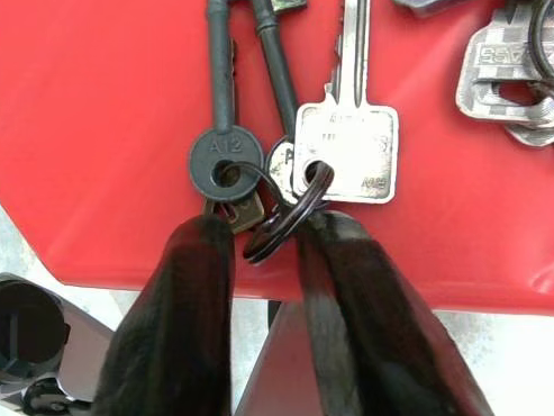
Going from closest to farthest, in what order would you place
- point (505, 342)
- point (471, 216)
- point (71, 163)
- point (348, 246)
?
point (348, 246), point (471, 216), point (71, 163), point (505, 342)

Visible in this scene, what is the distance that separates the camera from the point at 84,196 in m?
0.131

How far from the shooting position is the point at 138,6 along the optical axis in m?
0.124

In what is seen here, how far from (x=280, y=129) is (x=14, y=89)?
8.5 cm

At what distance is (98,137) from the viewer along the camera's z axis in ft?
0.422

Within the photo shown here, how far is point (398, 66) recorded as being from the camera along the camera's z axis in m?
0.105

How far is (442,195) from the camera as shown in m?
0.103

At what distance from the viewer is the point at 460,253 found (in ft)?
0.338

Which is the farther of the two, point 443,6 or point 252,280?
point 252,280

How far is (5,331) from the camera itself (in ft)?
1.058

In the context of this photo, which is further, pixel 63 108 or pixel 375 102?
pixel 63 108

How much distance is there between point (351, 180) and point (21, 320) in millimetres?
332

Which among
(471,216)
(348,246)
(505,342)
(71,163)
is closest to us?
(348,246)

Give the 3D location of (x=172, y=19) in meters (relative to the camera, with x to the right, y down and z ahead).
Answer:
(-0.028, -0.050, 0.121)

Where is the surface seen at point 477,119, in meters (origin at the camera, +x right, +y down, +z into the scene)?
(0.042, -0.019, 0.099)

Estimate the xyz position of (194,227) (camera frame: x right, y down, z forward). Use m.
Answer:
(-0.016, 0.004, 0.086)

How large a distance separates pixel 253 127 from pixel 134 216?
1.70 inches

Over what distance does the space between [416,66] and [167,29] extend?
6.5 cm

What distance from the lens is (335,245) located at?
8.0cm

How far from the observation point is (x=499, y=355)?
49.4cm

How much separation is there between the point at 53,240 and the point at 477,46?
0.123m

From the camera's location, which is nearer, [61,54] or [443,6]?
[443,6]

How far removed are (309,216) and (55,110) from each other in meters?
0.088
